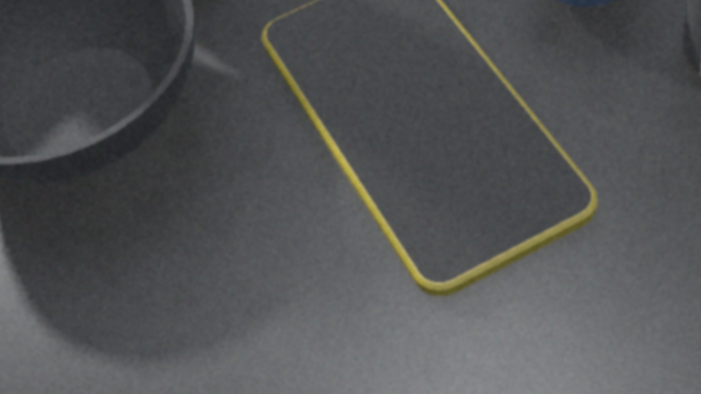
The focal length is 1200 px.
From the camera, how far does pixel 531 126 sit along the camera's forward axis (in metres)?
0.47

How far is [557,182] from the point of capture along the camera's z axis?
45.3cm

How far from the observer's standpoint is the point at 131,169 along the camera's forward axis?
0.49m

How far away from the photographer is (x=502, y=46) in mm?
505

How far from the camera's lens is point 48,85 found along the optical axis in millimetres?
523

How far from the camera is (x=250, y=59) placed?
1.710 ft

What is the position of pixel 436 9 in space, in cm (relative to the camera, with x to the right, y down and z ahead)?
(3.7, -8.1, 51.2)

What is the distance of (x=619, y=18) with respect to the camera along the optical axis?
0.51m

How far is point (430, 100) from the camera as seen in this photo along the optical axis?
48.4 cm

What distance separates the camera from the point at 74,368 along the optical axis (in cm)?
44.6
